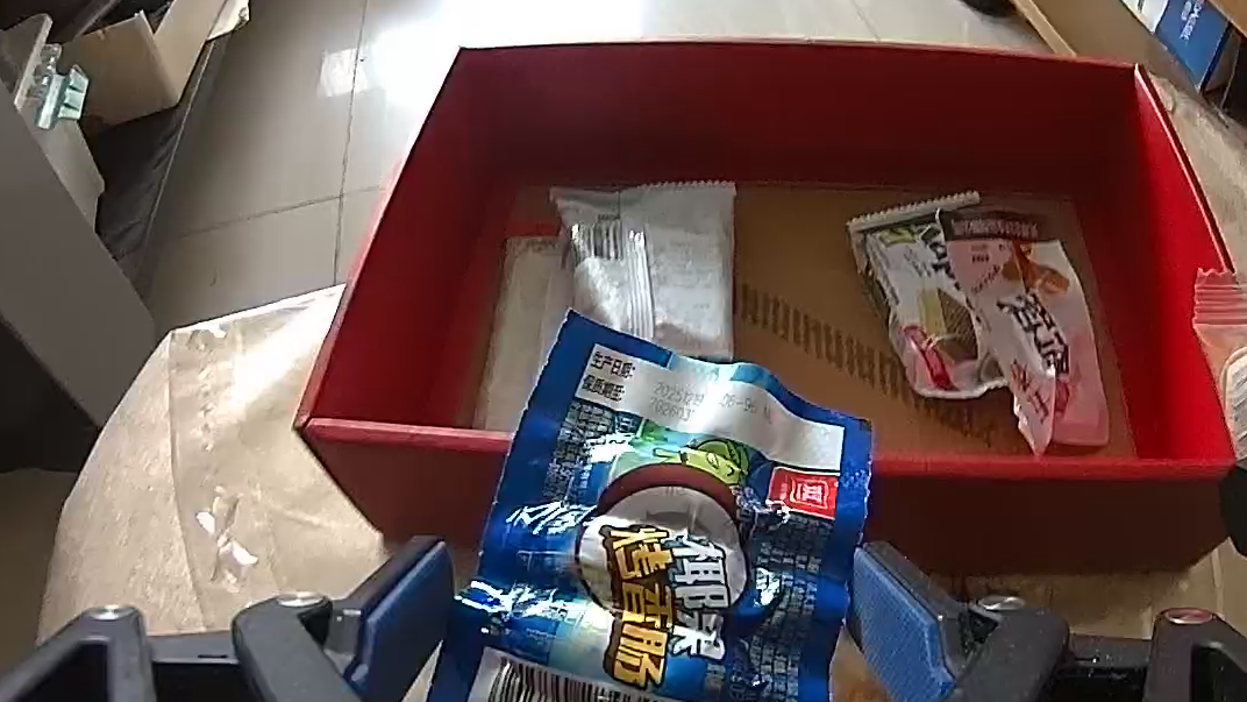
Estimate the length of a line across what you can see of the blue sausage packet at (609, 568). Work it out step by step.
Physical size ≈ 6.2 cm
Edge pixels: (484, 532), (837, 634)
Size in the image = √((837 − 484)² + (634 − 532)²) = 367 px
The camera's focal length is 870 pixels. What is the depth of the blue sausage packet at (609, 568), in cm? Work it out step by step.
Distance = focal length × physical size / size in the image = 870 × 6.2 / 367 = 14.7 cm
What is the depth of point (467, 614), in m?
0.136
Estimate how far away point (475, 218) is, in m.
0.332
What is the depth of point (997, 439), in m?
0.275
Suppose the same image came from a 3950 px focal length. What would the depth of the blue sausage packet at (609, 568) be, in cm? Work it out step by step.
Distance = focal length × physical size / size in the image = 3950 × 6.2 / 367 = 66.7 cm
